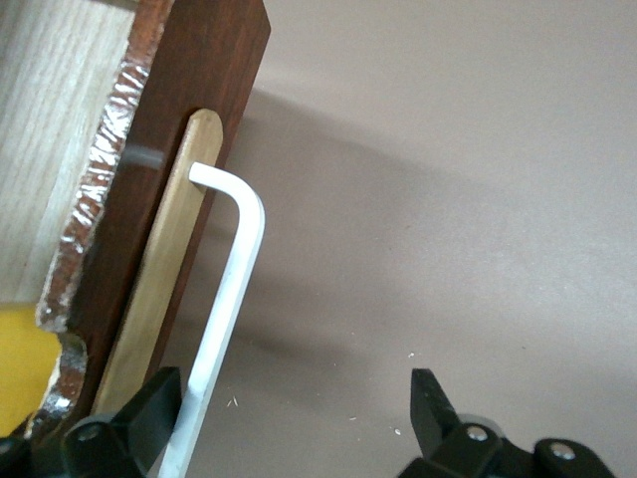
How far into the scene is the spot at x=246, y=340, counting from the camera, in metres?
0.285 m

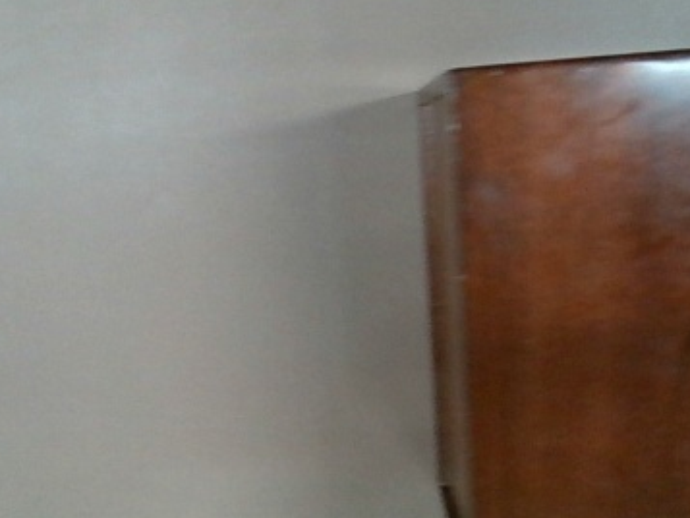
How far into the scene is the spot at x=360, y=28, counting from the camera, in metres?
0.602 m

